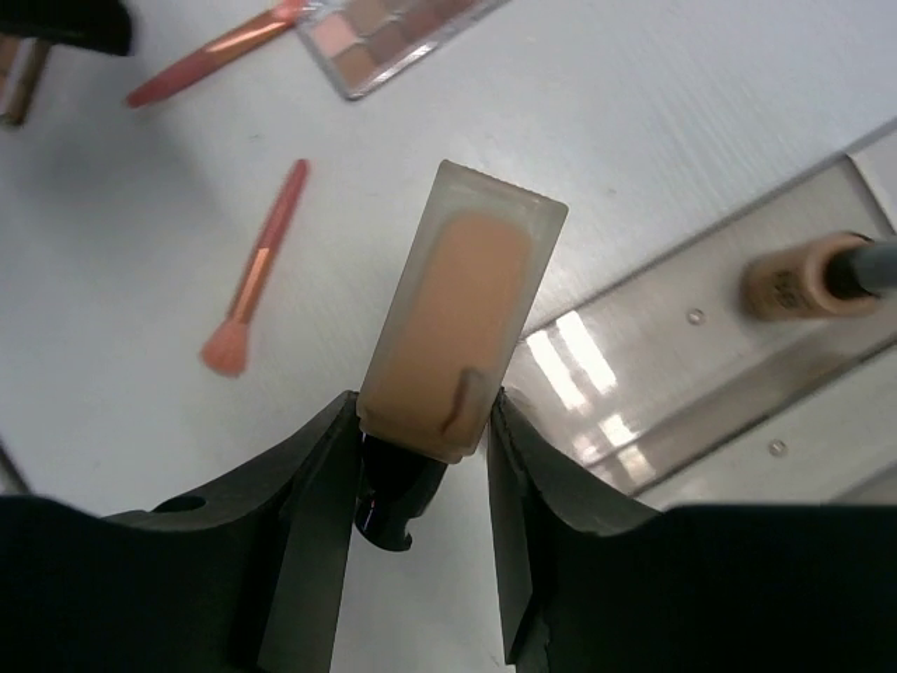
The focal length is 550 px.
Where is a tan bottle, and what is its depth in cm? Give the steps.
Position in the image: (786, 286)
Edge pixels: (803, 245), (814, 317)
Span in the image = √((814 - 803)² + (317 - 245)²) = 73 px
Actual span ≈ 3.3 cm
Depth = focal length · actual span / span in the image = 550 · 3.3 / 73 = 24.9 cm
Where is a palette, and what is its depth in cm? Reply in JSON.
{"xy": [362, 41], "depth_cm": 28.4}
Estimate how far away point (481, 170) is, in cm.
28.5
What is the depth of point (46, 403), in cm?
28.8
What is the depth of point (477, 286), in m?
0.124
